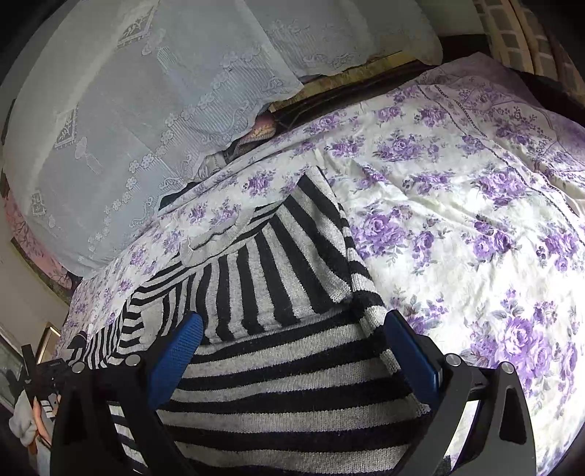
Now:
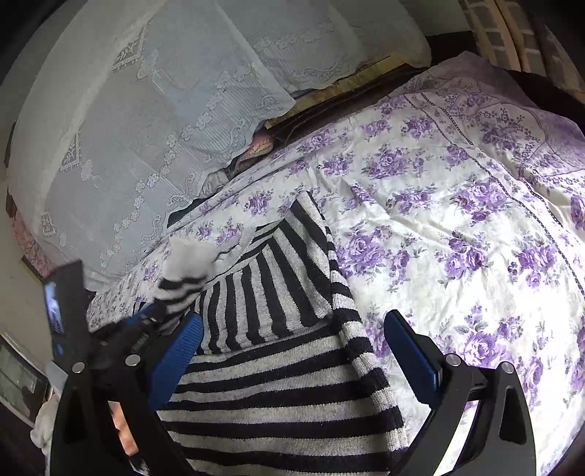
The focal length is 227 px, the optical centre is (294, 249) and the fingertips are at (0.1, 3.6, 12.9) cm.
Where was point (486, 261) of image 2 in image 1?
[515, 244]
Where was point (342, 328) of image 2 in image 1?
[364, 314]
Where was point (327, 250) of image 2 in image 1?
[341, 226]
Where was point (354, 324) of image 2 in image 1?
[379, 309]
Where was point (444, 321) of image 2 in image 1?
[480, 306]
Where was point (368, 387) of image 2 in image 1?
[401, 386]
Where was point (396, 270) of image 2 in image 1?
[420, 251]
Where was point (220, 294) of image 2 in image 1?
[212, 277]
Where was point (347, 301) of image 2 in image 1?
[368, 283]
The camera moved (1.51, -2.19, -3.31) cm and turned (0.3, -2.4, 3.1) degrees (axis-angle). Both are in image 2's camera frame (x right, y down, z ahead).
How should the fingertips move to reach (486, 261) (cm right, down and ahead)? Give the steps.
Same point in image 1: (515, 244)
Lens distortion: too large to triangulate
Estimated depth ≈ 13.6 cm
Right of the camera ≈ 15.9 cm
Down from the camera ≈ 1.0 cm
From the fingertips = (right, down, depth) - fingertips = (15.9, 1.0, 13.6) - (0.1, 3.6, 12.9) = (15.8, -2.6, 0.7) cm
Would the fingertips close on that exact spot? no
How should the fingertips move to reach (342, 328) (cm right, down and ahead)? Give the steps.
Same point in image 1: (364, 314)
Lens distortion: small
Without the rotation = (364, 314) rotated by (-0.3, 2.4, -3.1) degrees = (378, 312)
Shift in x = 378 - 342 = 36 px
Pixels from centre = 378 - 294 = 84 px
Depth = (focal length · move right - pixels from centre · move ahead) / shift = (227 · 1.51 - 84 · (-3.31)) / 36 = (342.77 - (-278.04)) / 36 = 620.81 / 36 = 17.2 cm
Right of the camera ≈ 3.8 cm
Down from the camera ≈ 6.3 cm
From the fingertips = (right, down, depth) - fingertips = (3.8, 6.3, 17.2) - (0.1, 3.6, 12.9) = (3.7, 2.7, 4.3) cm
Would the fingertips close on that exact spot? no
